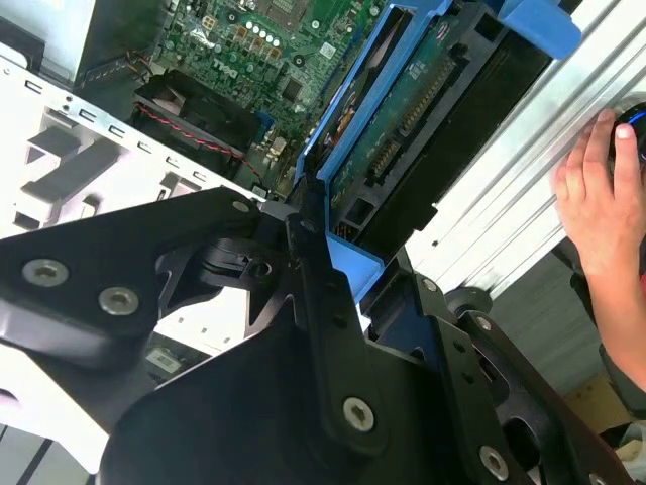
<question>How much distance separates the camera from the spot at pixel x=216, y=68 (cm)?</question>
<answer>41.0 cm.</answer>
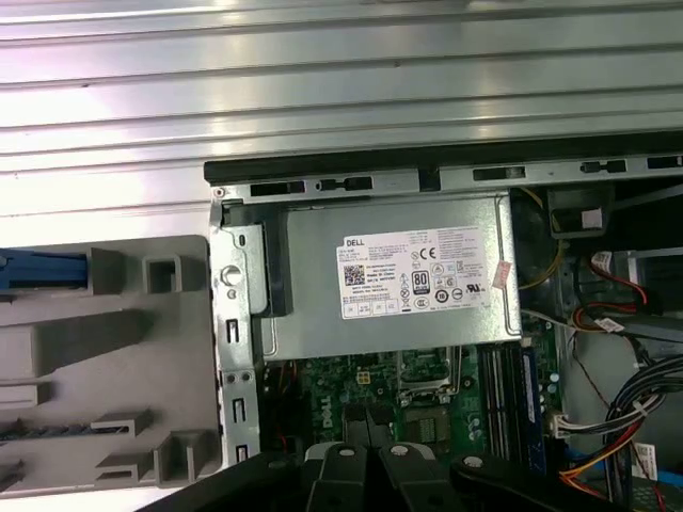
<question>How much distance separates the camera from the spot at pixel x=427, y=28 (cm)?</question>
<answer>38.9 cm.</answer>
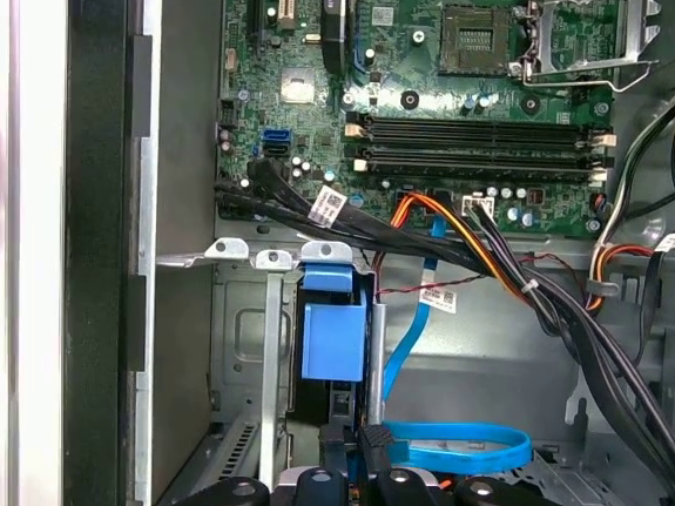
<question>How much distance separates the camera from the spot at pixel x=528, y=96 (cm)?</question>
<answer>29.6 cm.</answer>
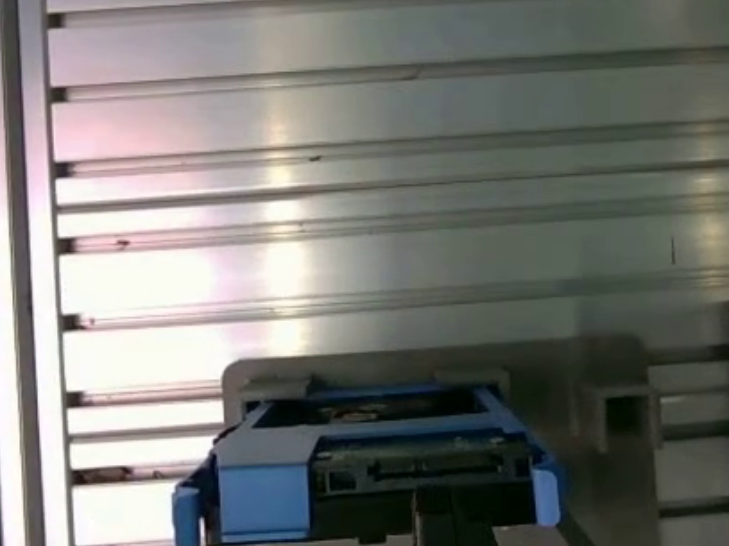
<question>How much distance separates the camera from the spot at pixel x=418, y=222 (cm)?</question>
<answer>37.2 cm.</answer>
